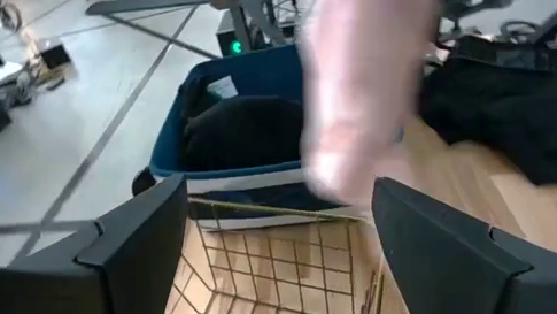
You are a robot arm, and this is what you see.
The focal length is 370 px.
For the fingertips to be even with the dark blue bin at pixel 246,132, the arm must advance 29 cm.
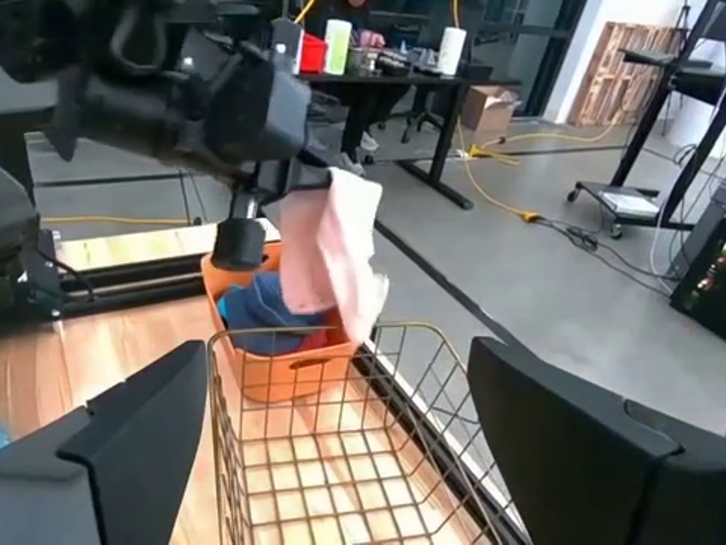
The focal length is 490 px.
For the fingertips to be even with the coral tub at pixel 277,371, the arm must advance 33 cm.
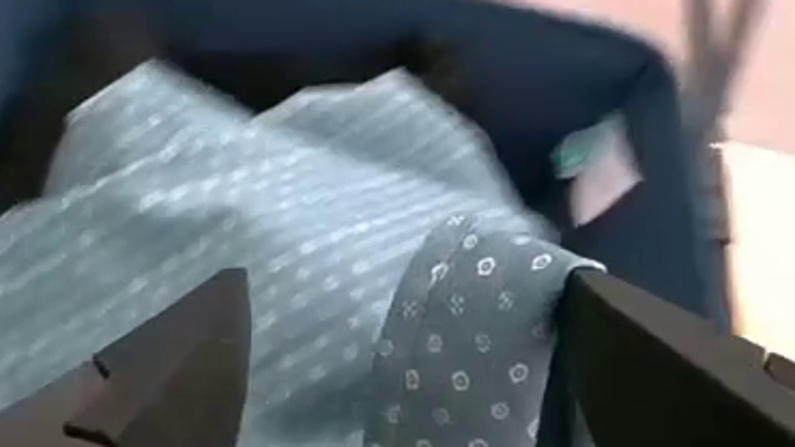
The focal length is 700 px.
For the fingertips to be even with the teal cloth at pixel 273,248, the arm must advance 8 cm.
